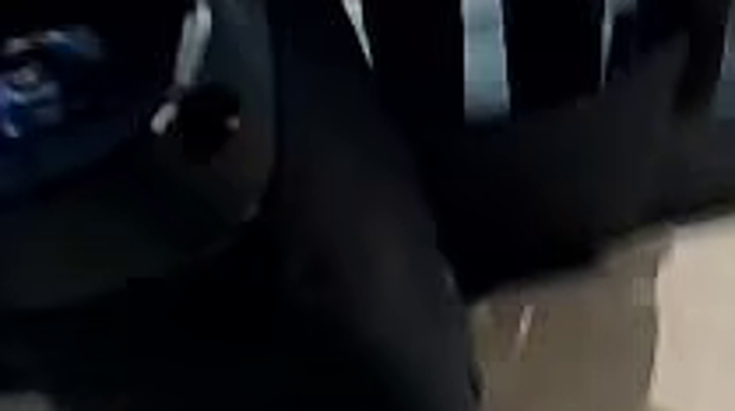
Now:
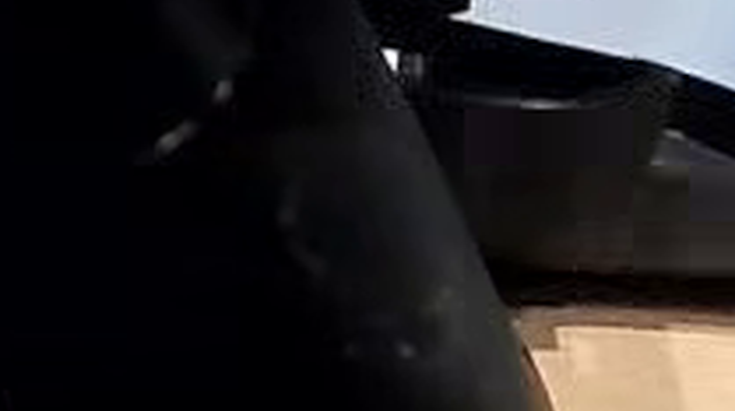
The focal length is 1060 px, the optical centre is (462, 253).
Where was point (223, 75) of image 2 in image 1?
on the gripper
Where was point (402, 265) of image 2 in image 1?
on the gripper
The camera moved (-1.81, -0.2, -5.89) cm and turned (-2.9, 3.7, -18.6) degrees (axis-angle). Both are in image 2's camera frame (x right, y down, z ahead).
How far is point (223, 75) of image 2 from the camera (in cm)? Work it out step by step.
Match in image 1: it moves with the camera, so can't triangulate
Depth ≈ 6.2 cm
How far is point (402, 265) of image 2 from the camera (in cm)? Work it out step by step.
Match in image 1: it moves with the camera, so can't triangulate
Depth ≈ 7.2 cm
